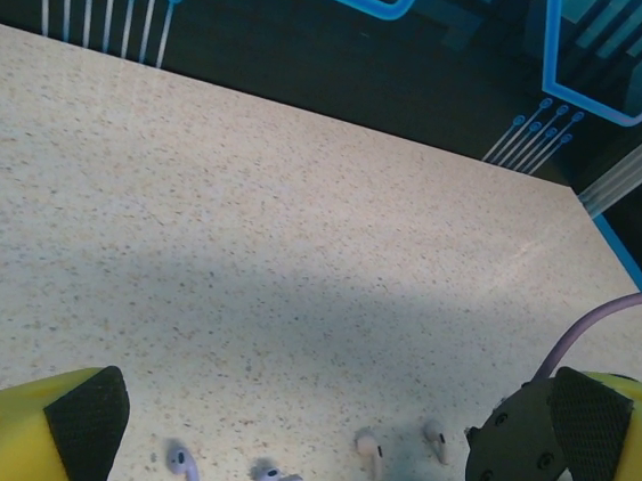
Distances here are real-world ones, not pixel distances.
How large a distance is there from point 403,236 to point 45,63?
1.334ft

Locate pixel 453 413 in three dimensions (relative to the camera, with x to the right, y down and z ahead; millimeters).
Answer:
(116, 151, 388)

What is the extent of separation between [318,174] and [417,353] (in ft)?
0.738

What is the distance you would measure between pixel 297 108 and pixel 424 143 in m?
0.210

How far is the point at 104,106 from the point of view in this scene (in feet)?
1.414

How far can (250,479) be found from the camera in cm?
28.9

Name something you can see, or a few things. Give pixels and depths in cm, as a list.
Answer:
- earbuds [276, 480]: 28.4 cm

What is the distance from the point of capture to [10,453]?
6.4cm

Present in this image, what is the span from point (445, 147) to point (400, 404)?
1.423 feet

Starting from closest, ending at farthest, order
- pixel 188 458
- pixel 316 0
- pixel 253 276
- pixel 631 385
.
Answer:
pixel 631 385 → pixel 188 458 → pixel 253 276 → pixel 316 0

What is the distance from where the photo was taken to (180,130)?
0.456 meters

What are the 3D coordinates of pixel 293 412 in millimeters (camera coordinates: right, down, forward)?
(-20, 126, 328)

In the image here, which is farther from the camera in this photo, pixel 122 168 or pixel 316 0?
pixel 316 0

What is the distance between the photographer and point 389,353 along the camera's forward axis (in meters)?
0.398

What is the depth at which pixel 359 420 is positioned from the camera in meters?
0.347

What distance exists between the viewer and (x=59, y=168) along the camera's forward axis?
36.7 centimetres

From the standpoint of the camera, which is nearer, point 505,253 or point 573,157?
point 505,253

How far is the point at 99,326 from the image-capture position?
30.6 cm
